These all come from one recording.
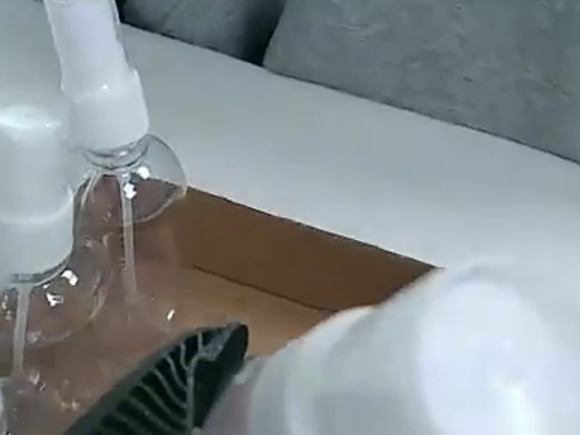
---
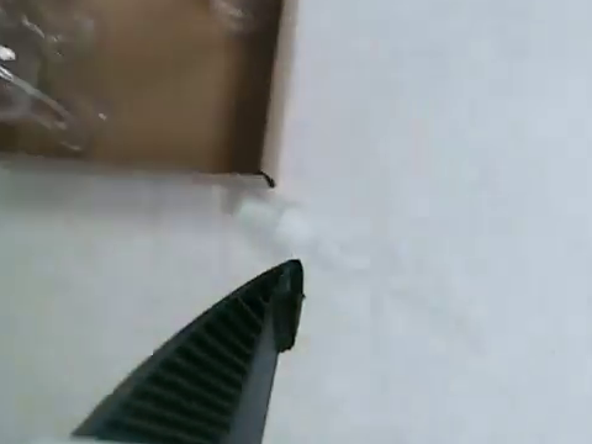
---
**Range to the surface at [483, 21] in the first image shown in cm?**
32.0 centimeters

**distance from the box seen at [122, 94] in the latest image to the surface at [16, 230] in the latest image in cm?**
9.4 centimeters

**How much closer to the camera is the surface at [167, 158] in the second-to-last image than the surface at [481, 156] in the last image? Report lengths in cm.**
7.7 centimeters

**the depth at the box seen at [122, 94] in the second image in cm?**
32.5 centimeters

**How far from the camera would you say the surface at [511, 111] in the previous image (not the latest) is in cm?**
35.7 centimeters

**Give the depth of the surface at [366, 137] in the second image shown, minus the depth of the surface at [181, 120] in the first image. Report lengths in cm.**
-6.1 centimeters

